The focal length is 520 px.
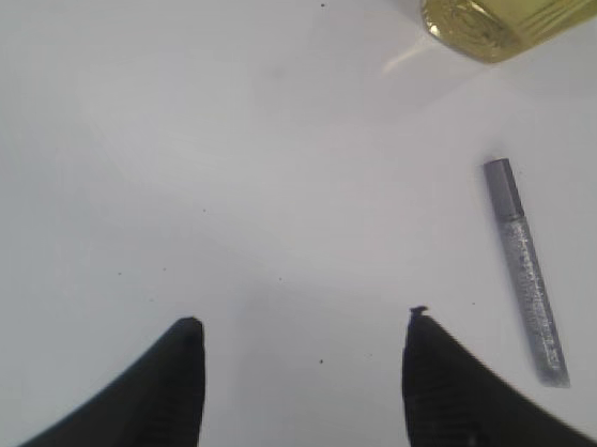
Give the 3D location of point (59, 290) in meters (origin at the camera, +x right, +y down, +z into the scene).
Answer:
(-0.114, 0.032, 0.251)

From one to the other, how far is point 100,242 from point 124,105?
0.067 m

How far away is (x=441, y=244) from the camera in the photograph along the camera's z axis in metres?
0.282

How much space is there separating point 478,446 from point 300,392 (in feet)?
0.661

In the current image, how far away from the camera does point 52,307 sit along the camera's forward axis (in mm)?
251

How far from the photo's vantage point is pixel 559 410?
294 millimetres

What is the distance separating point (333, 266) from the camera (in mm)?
272

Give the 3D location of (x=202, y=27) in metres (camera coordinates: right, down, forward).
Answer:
(-0.047, -0.097, 0.260)

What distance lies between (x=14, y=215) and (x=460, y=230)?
0.732 feet

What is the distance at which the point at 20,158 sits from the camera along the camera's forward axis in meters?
0.248

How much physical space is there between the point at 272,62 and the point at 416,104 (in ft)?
0.259

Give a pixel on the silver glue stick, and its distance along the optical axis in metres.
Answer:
(525, 271), 0.281 metres

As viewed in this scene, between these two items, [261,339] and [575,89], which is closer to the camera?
[261,339]

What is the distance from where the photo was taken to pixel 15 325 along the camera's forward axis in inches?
9.78

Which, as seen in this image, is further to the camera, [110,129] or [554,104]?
[554,104]

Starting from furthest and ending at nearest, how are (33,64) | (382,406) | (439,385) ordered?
1. (382,406)
2. (33,64)
3. (439,385)

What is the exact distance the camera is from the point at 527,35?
0.829 ft

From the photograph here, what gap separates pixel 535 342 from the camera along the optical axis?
28.6 centimetres
